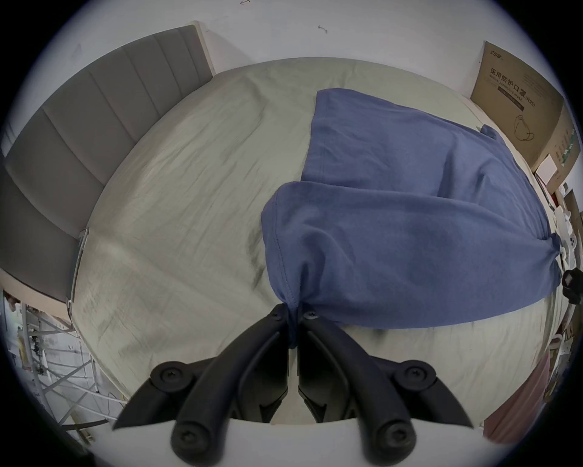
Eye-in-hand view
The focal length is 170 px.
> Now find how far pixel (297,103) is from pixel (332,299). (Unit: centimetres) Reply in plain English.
A straight line from pixel (332,299) to pixel (297,103) would be 30.6 centimetres long.
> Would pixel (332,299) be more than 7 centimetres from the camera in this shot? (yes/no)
yes
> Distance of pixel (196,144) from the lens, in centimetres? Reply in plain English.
In camera coordinates, pixel (196,144) has a depth of 22.7 centimetres.
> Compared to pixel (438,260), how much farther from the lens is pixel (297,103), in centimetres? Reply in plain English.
Along the optical axis, pixel (297,103) lies beyond pixel (438,260) by 13.4 centimetres.
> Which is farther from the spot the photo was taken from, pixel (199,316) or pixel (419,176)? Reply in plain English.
Looking at pixel (199,316) and pixel (419,176), the one further back is pixel (419,176).
